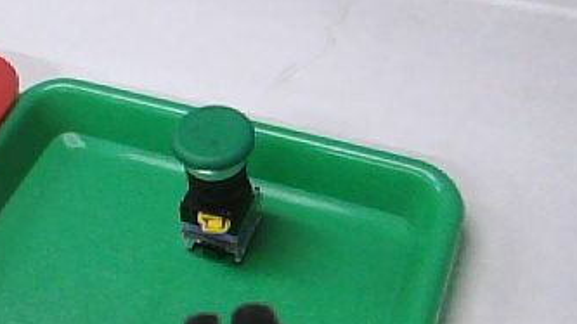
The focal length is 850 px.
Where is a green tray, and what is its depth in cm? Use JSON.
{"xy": [56, 276], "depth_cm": 42.7}
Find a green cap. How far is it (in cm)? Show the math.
Position in the image: (213, 141)
Opposite edges: (174, 142), (253, 142)
Apparent size = 253 - 174 = 79 px
Real size ~ 3.6 cm
Depth = focal length * real size / apparent size = 850 * 3.6 / 79 = 38.7 cm
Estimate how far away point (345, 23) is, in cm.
54.3
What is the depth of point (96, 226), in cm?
44.7
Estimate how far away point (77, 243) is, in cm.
44.1
